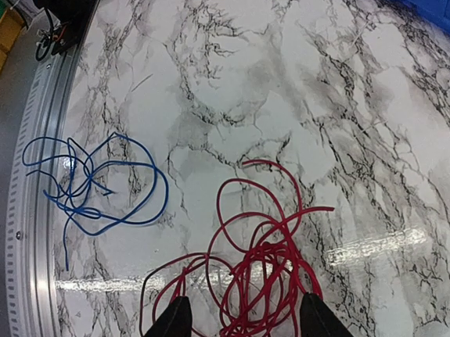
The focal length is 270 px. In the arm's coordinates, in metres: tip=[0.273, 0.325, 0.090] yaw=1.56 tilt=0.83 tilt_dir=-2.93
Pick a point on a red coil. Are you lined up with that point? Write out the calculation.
Red coil: at (246, 335)
Where the gripper would land, going straight down: (273, 291)
Offset right in the picture ≈ -0.019 m
Offset up in the picture ≈ -0.031 m
Picture right, in the arm's axes = (cos(yaw), sin(yaw)) = (cos(1.56), sin(1.56)) = (0.011, 1.000)
Picture up, in the arm's axes = (-sin(yaw), cos(yaw)) = (-1.000, 0.011)
Move = offset right * picture right + offset up * picture up = -0.019 * (0.011, 1.000) + (-0.031) * (-1.000, 0.011) = (0.031, -0.019) m
New position = tip + move = (0.273, 0.325) + (0.031, -0.019) = (0.304, 0.306) m
Length of the move = sqrt(0.031^2 + (-0.019)^2) = 0.036 m
Lined up (within 0.02 m)? 0.036 >= 0.02, so no
